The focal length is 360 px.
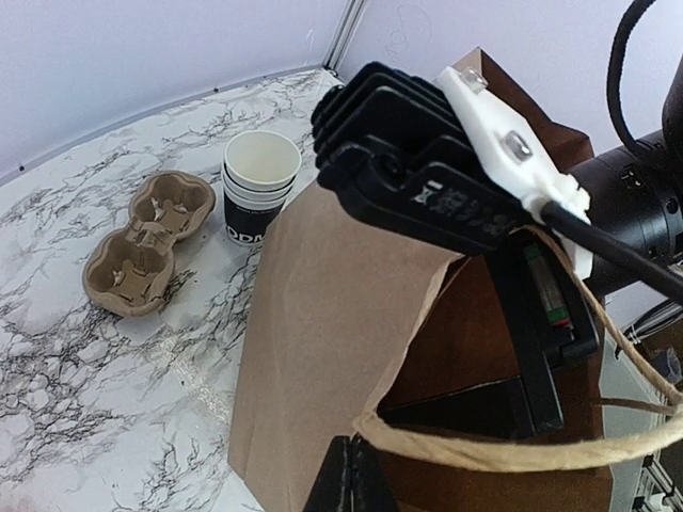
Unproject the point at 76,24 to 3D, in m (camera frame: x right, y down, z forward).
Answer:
(-0.383, -0.337, 0.329)

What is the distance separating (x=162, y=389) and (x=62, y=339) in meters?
0.141

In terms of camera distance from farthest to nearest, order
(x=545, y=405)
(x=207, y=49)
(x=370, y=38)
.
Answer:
(x=370, y=38) → (x=207, y=49) → (x=545, y=405)

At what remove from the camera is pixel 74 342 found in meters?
0.330

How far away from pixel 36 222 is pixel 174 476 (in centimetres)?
38.6

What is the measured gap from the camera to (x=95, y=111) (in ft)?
1.546

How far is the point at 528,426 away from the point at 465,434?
2.3 cm

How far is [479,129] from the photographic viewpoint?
6.2 centimetres

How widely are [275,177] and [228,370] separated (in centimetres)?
22.4

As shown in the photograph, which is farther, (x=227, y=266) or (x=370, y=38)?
(x=370, y=38)

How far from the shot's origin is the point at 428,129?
6.3 centimetres

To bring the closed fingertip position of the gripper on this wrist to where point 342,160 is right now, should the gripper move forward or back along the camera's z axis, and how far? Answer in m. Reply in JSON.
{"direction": "back", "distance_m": 0.029}

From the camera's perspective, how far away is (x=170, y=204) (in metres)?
0.463

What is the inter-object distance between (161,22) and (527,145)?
625 millimetres

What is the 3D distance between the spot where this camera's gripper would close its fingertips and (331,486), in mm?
27

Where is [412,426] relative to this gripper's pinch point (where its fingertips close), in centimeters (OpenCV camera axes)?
(2.4, 1.0, 3.5)

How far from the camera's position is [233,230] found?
1.484 feet

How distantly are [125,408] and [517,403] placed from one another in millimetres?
387

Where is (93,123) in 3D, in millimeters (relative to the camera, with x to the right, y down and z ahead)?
(-441, -242, 484)

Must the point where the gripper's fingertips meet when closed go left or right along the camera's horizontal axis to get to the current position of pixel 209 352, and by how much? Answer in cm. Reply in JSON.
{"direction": "left", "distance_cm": 16.2}

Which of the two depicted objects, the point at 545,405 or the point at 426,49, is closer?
the point at 545,405

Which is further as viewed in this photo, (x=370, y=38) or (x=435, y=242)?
(x=370, y=38)

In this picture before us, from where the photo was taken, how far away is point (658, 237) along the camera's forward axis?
0.325 ft

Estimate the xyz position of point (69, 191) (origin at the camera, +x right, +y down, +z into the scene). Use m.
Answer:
(-0.412, -0.106, 0.417)

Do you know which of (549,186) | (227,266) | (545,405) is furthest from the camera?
(227,266)

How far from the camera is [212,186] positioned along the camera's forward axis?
1.682 ft

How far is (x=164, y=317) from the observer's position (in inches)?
15.38
